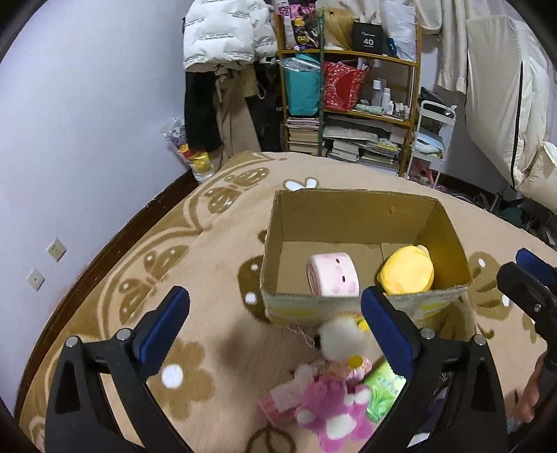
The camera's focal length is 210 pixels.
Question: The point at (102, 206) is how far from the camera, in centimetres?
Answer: Roughly 83.5 centimetres

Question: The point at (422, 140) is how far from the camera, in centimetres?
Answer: Roughly 83.7 centimetres

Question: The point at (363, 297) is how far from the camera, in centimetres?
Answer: Roughly 10.6 centimetres

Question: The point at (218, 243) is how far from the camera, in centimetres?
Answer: Roughly 36.8 centimetres

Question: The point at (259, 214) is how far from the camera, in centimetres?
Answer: Roughly 41.2 centimetres

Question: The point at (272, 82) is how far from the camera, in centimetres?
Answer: Roughly 105.3 centimetres

